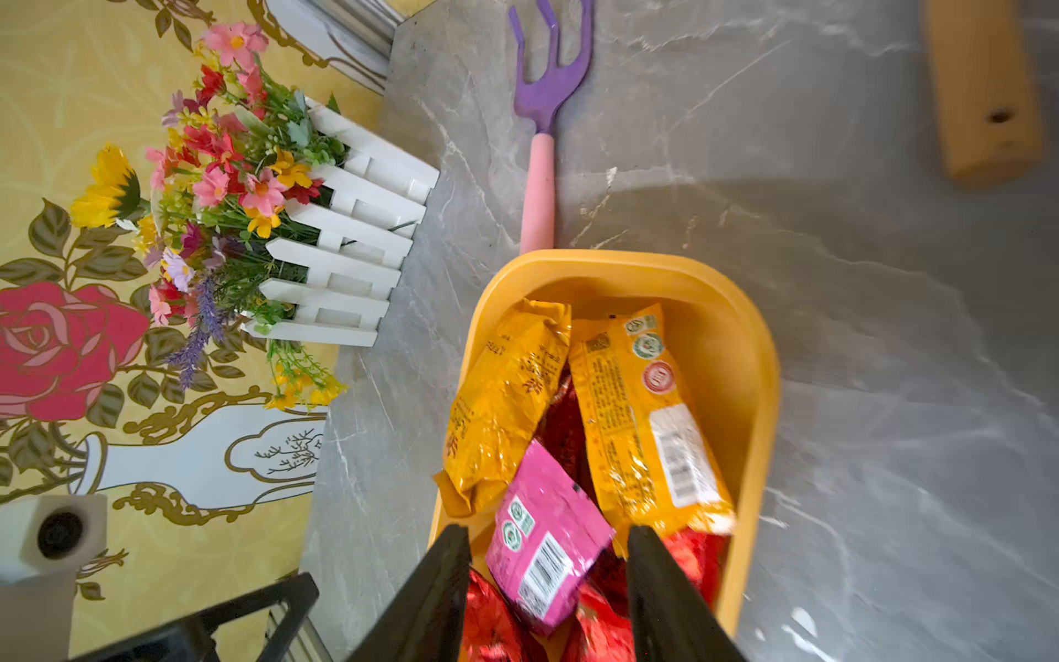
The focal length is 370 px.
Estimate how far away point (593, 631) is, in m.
0.161
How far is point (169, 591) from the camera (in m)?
0.445
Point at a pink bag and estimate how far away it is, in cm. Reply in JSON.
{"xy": [553, 534], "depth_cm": 17.0}
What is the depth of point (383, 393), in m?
0.402
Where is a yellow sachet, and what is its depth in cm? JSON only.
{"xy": [656, 476], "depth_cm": 16.1}
